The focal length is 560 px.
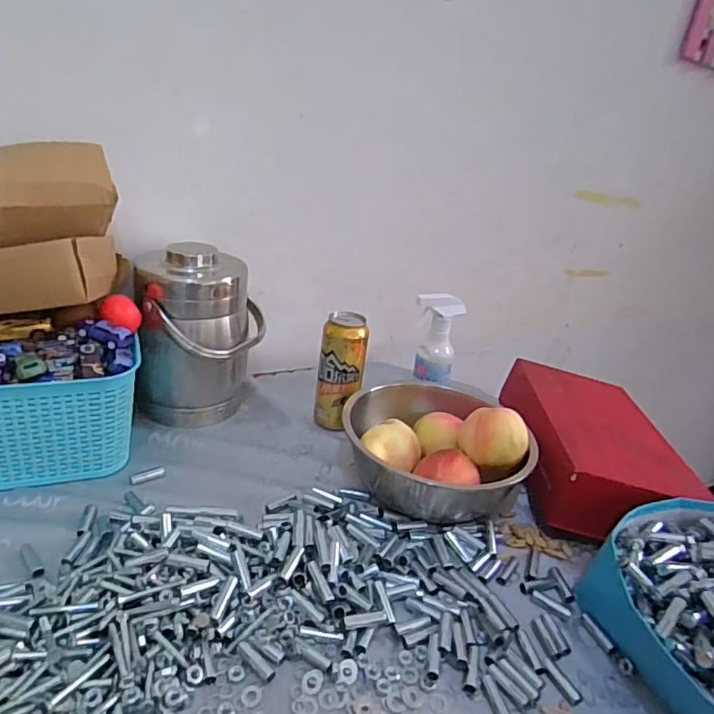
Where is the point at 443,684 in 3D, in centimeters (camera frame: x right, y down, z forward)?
(7.3, 27.7, 48.5)

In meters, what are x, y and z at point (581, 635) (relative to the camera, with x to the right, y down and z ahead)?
(0.217, 0.270, 0.556)

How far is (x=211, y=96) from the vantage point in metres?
0.746

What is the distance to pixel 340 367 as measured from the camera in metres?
0.781

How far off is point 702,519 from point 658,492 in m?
0.048

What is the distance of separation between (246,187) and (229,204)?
37mm

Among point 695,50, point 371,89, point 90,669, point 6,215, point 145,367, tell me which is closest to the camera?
point 90,669

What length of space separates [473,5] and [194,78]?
0.490 m

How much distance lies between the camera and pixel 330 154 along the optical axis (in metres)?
0.890

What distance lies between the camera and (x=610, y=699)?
49.7 centimetres

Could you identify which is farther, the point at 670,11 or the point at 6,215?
the point at 670,11

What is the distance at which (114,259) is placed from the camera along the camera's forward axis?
714 millimetres

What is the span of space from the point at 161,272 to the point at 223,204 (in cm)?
15.6

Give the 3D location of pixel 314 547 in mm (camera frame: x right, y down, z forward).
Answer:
(-43, 185, 553)

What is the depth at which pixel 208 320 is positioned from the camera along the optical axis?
76.3 centimetres

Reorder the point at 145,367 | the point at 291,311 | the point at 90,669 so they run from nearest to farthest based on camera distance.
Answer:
the point at 90,669 → the point at 145,367 → the point at 291,311

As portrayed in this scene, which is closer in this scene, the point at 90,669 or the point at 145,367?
the point at 90,669

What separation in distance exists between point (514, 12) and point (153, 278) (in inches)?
29.73

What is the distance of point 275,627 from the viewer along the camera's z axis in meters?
0.501

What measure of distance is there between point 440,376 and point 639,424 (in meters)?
0.291

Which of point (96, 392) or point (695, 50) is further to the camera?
point (695, 50)

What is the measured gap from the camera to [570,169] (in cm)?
112.2

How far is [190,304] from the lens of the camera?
0.739m
